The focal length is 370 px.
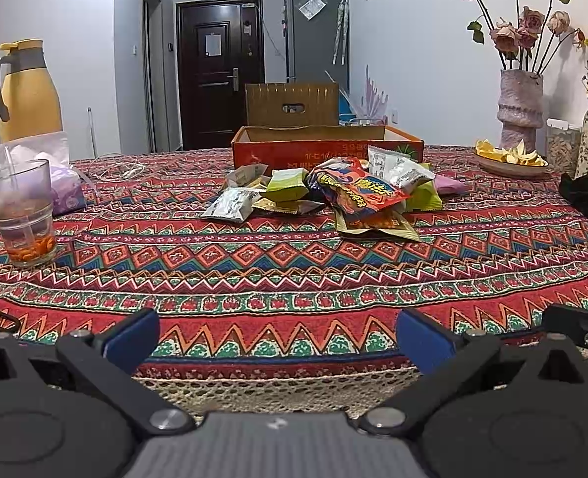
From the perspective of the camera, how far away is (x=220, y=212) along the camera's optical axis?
0.450 m

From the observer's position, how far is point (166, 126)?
13.770 ft

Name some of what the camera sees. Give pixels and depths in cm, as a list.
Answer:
- low red cardboard box (325, 145): 59.2 cm
- yellow jug (26, 89): 51.2 cm
- tissue pack (63, 182): 46.8 cm
- straw (27, 213): 31.5 cm
- fruit dish (510, 157): 65.2 cm
- red-blue bag (355, 187): 45.4 cm

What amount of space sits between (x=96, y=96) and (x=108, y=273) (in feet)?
9.491

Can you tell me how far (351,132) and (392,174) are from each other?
0.374 metres

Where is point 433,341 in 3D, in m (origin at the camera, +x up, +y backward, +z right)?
(-0.033, -0.109, 0.044)

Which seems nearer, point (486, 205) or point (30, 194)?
point (30, 194)

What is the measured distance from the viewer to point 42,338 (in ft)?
0.752

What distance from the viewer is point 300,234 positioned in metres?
0.417

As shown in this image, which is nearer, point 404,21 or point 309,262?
point 309,262

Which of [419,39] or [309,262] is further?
[419,39]

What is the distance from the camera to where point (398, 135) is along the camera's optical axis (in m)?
0.727

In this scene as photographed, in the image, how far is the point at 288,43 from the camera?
3004 millimetres

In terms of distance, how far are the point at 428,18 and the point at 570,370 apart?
6.189 feet

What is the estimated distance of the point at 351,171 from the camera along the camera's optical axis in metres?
0.481

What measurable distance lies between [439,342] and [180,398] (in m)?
0.170

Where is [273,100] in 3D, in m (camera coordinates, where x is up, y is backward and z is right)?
(0.569, -1.457, -0.080)

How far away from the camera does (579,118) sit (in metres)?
0.702
